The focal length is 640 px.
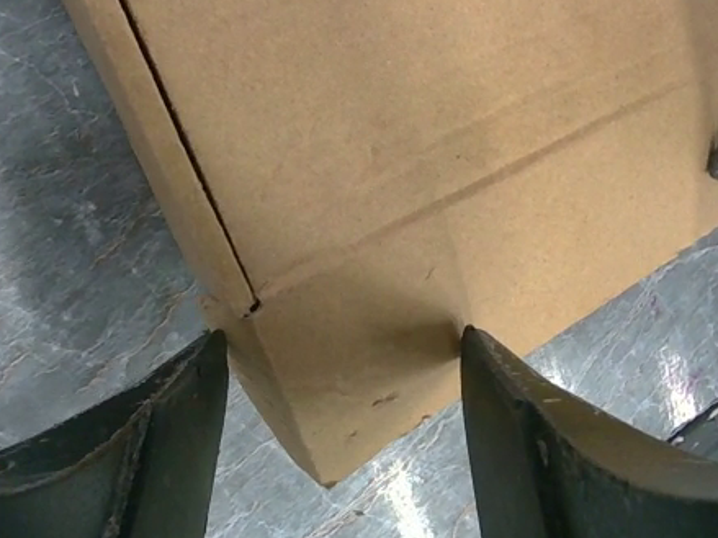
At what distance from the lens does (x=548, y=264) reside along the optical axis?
15.7 cm

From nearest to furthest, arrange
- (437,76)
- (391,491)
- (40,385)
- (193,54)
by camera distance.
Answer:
(193,54) < (437,76) < (40,385) < (391,491)

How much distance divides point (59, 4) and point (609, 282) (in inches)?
5.94

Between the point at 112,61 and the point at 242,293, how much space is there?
0.047 m

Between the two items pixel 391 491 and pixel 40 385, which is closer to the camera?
pixel 40 385

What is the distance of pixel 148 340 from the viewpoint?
0.168 m

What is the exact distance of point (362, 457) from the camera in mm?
145

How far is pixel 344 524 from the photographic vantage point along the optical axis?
8.14 inches

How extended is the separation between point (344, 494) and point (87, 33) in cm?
15.3

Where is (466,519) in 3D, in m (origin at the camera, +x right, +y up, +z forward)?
(0.038, -0.089, 0.229)

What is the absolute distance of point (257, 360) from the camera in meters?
0.130

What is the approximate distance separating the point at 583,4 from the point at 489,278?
0.213ft

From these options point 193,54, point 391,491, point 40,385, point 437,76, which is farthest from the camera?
point 391,491

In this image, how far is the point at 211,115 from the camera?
114 mm

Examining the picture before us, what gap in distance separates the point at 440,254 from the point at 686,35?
85mm

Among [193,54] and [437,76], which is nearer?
[193,54]

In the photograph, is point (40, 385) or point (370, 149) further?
point (40, 385)

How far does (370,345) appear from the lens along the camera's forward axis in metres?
0.138

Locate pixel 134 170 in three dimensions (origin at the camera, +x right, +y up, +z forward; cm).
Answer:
(-5.6, 2.4, 15.8)

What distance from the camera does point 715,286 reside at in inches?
10.34

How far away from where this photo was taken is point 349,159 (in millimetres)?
126

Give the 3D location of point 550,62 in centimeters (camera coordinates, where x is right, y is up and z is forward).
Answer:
(4.2, 4.6, 14.2)

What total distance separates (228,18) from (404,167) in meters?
0.045
